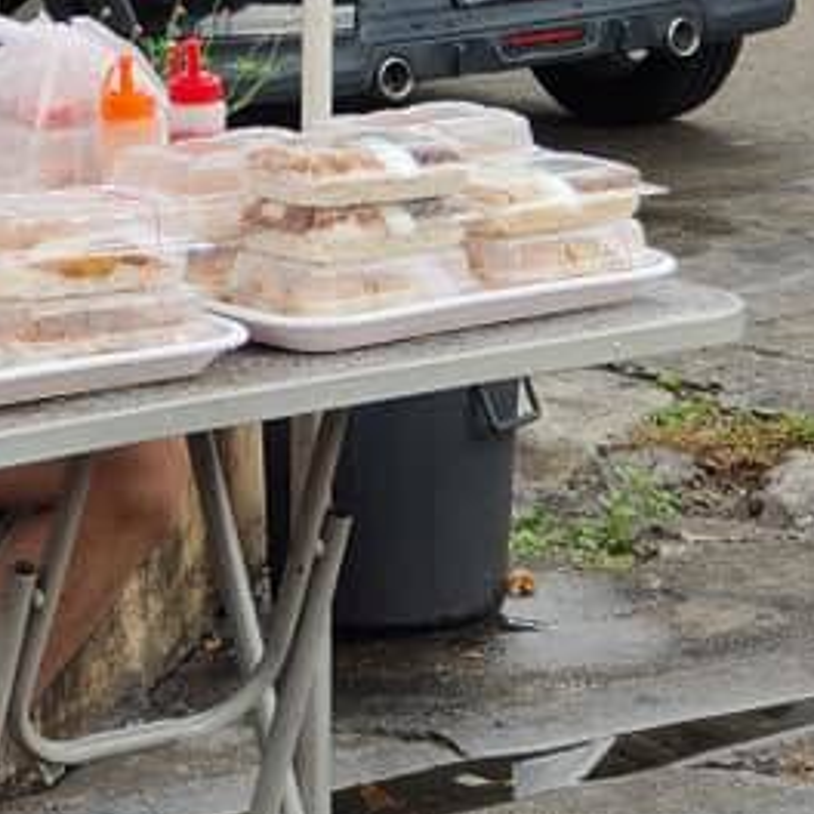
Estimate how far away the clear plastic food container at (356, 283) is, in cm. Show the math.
Endpoints: (224, 275), (466, 284)
Actual span ~ 23.0 cm
Span in pixels = sqrt((466 - 224)**2 + (284 - 275)**2) = 242 px
Focal length ~ 3820 px
Distance = focal length * actual span / span in pixels = 3820 * 23.0 / 242 = 363.1 cm
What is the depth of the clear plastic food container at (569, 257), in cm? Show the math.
Endpoints: (467, 261), (649, 250)
Actual span ~ 18.0 cm
Span in pixels = sqrt((649 - 467)**2 + (261 - 250)**2) = 182 px
Distance = focal length * actual span / span in pixels = 3820 * 18.0 / 182 = 377.8 cm
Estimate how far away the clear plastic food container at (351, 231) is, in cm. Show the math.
Endpoints: (247, 245), (458, 229)
Actual span ~ 20.2 cm
Span in pixels = sqrt((458 - 247)**2 + (245 - 229)**2) = 212 px
Distance = focal length * actual span / span in pixels = 3820 * 20.2 / 212 = 364.0 cm
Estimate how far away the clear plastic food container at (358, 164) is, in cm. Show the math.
Endpoints: (253, 193), (440, 182)
Actual span ~ 18.0 cm
Span in pixels = sqrt((440 - 253)**2 + (193 - 182)**2) = 187 px
Distance = focal length * actual span / span in pixels = 3820 * 18.0 / 187 = 367.7 cm
